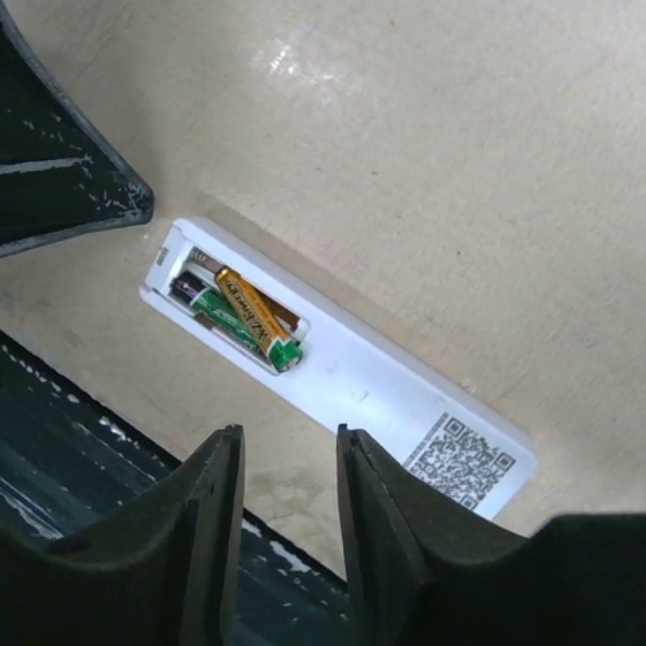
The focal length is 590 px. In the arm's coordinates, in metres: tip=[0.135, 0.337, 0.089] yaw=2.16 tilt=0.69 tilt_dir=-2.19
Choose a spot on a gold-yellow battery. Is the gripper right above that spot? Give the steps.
Gold-yellow battery: at (277, 343)
Going straight down, the gripper lands at: (337, 380)
Offset right in the image ≈ -0.019 m
Offset up in the image ≈ 0.013 m
Image right, in the arm's axes = (cos(yaw), sin(yaw)) = (cos(2.16), sin(2.16)) = (-0.556, 0.831)
Image up, in the arm's axes = (-sin(yaw), cos(yaw)) = (-0.831, -0.556)
Move = offset right × image right + offset up × image up = -0.019 × (-0.556, 0.831) + 0.013 × (-0.831, -0.556) = (0.000, -0.023) m
New position = tip + move = (0.135, 0.337) + (0.000, -0.023) = (0.135, 0.314) m
Distance to move = √(0.000² + (-0.023)²) = 0.023 m
Lined up (within 0.02 m)? 0.023 ≥ 0.02, so no
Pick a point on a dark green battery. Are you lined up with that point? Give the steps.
Dark green battery: at (190, 290)
Going straight down, the gripper lands at: (337, 380)
Offset right in the image ≈ -0.055 m
Offset up in the image ≈ 0.029 m
Image right, in the arm's axes = (cos(yaw), sin(yaw)) = (cos(2.16), sin(2.16)) = (-0.556, 0.831)
Image up, in the arm's axes = (-sin(yaw), cos(yaw)) = (-0.831, -0.556)
Move = offset right × image right + offset up × image up = -0.055 × (-0.556, 0.831) + 0.029 × (-0.831, -0.556) = (0.006, -0.062) m
New position = tip + move = (0.135, 0.337) + (0.006, -0.062) = (0.141, 0.275) m
Distance to move = √(0.006² + (-0.062)²) = 0.062 m
Lined up (within 0.02 m)? 0.062 ≥ 0.02, so no
